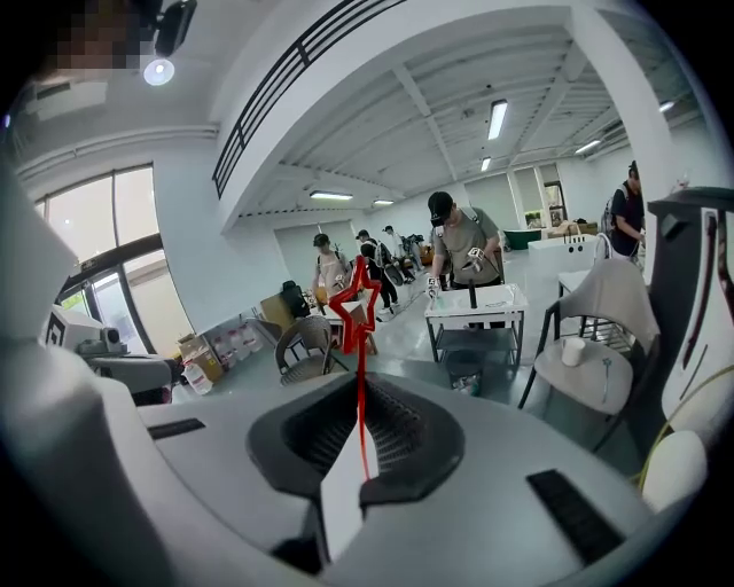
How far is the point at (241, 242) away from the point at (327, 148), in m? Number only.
2.6
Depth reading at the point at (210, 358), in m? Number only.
2.0
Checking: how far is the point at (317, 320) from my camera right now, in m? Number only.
1.3
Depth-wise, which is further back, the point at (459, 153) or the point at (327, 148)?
point at (459, 153)
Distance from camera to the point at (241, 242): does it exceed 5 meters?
No.
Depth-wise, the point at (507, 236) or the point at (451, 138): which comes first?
point at (451, 138)
